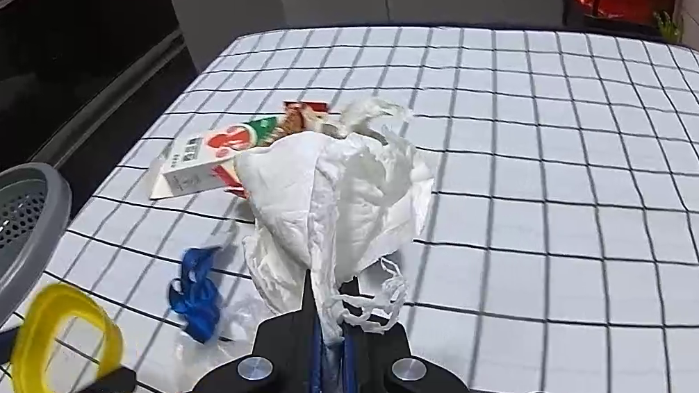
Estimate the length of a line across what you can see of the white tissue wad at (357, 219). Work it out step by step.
Actual size ≈ 6.6 cm
Opposite edges: (247, 265), (431, 190)
Size in the image = sqrt((431 - 247)^2 + (265 - 190)^2) = 199 px
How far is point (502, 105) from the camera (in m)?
0.36
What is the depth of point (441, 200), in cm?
29.5
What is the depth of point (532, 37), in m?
0.44
